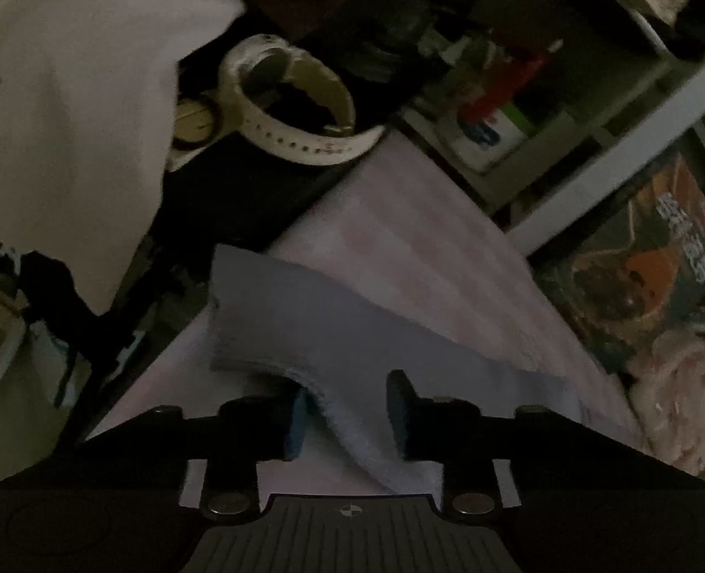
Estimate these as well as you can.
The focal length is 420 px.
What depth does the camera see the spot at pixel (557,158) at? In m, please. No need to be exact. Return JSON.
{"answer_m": 0.45}
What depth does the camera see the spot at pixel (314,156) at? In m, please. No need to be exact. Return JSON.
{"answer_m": 0.21}
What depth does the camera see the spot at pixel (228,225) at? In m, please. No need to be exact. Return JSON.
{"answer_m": 0.19}
